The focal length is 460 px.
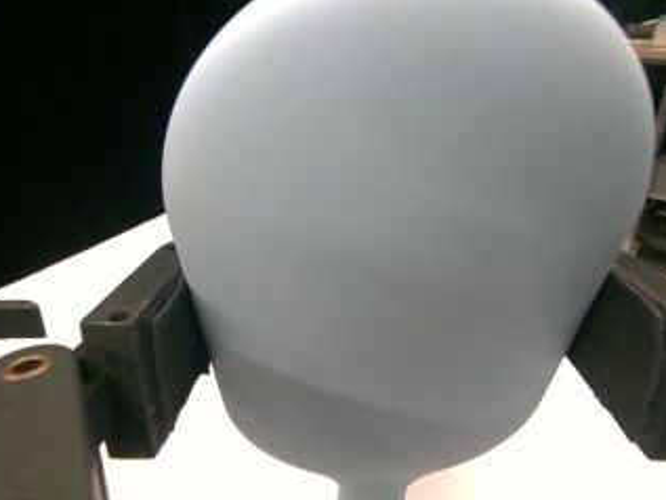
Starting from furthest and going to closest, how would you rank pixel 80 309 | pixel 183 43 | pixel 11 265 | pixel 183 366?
pixel 183 43, pixel 11 265, pixel 80 309, pixel 183 366

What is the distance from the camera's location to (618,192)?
64 mm

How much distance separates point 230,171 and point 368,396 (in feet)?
0.145

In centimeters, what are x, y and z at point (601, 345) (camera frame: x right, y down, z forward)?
(5.0, 1.8, 8.3)

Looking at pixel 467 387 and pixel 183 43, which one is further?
pixel 183 43

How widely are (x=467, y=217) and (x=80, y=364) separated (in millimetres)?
60

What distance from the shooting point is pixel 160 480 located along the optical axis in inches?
10.63

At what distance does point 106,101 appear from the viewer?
1.103 meters

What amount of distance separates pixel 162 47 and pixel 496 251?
132.6 cm

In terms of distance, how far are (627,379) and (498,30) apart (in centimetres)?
6.1

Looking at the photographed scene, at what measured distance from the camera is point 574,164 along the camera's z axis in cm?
6.0

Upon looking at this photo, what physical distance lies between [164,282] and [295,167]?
0.117ft

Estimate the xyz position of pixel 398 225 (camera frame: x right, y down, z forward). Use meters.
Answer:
(0.009, -0.003, 0.063)

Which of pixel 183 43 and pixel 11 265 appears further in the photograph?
pixel 183 43

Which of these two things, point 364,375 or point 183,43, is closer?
point 364,375

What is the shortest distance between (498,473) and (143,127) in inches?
47.36

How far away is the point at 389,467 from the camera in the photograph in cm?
9.2

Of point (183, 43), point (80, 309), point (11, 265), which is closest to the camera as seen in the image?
point (80, 309)

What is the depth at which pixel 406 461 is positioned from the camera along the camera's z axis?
90mm

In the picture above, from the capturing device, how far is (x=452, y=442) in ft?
0.286

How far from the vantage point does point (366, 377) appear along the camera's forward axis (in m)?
0.077

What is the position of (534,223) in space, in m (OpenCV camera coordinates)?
(0.028, -0.004, 0.063)

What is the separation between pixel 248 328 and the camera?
3.04 inches
